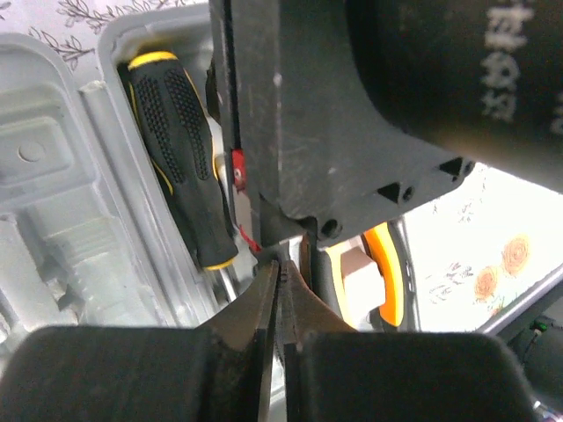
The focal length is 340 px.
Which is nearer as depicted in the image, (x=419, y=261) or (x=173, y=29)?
(x=173, y=29)

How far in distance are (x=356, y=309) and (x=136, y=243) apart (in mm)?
109

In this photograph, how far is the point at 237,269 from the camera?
14.0cm

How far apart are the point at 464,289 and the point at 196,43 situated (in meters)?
0.23

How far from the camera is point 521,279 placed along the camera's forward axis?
10.56 inches

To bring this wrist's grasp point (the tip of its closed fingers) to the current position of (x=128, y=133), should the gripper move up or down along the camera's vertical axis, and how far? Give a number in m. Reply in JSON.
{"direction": "up", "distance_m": 0.046}

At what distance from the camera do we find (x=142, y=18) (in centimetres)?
11.3

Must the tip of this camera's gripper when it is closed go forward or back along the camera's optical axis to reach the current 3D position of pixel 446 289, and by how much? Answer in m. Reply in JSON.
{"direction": "forward", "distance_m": 0.080}

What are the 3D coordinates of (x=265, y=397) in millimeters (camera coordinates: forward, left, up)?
(69, 4, -37)

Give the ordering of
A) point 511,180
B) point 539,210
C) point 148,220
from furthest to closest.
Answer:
1. point 539,210
2. point 511,180
3. point 148,220

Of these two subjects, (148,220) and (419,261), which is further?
(419,261)

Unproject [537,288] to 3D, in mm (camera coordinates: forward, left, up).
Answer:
(278, -209, -60)

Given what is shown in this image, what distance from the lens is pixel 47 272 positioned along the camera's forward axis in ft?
0.38

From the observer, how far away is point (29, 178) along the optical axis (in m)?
0.11

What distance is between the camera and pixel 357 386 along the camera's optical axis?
0.03m

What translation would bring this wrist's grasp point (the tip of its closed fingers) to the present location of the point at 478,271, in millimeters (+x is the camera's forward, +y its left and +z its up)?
(91, -142, -21)

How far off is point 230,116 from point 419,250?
6.75 inches

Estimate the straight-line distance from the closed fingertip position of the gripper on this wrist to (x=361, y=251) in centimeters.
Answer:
5.1

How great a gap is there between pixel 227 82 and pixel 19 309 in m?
0.11

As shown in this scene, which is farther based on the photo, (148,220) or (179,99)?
(148,220)

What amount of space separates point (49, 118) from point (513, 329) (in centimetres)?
32.7

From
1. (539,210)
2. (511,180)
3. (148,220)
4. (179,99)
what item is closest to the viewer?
(179,99)

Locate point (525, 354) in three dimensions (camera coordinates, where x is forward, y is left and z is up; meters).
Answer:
(0.264, -0.189, -0.109)

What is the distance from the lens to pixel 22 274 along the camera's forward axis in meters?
0.11

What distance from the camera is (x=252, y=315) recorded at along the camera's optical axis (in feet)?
0.26

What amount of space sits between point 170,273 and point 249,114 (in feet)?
0.30

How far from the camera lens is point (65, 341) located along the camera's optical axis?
32 mm
